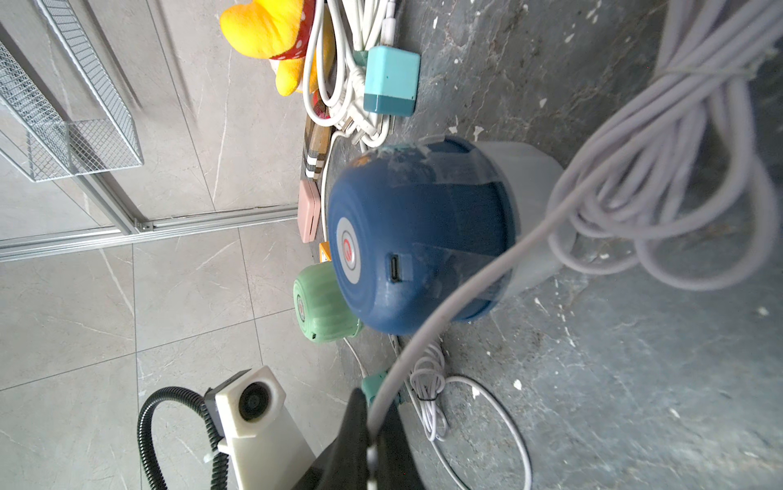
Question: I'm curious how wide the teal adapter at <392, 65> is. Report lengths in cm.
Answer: around 4.3 cm

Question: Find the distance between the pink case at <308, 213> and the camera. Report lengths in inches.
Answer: around 22.9 in

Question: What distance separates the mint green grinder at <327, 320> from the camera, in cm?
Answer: around 27.8 cm

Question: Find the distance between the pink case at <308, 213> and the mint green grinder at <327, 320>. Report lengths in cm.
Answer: around 34.6 cm

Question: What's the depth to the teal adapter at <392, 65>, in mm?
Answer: around 211 mm

